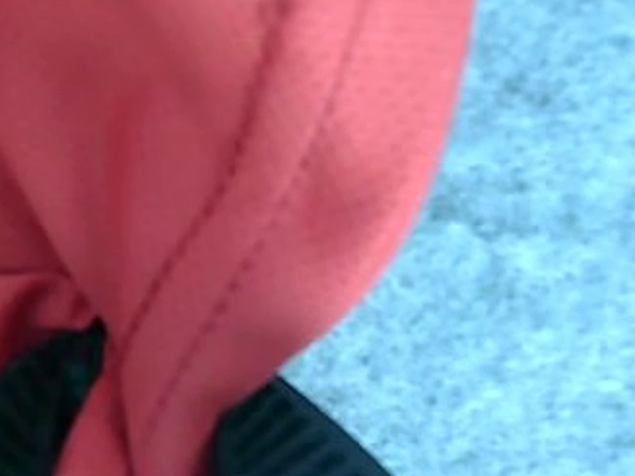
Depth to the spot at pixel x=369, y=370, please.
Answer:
The camera is 13.0 centimeters from the spot at pixel x=369, y=370.
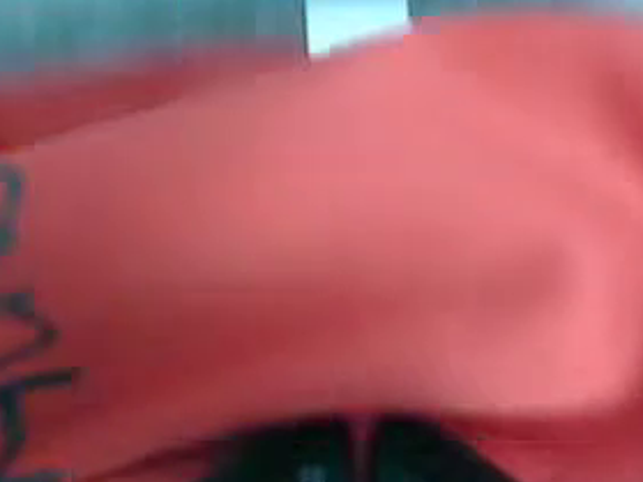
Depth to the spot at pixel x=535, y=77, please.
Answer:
The camera is 12.4 centimeters from the spot at pixel x=535, y=77.
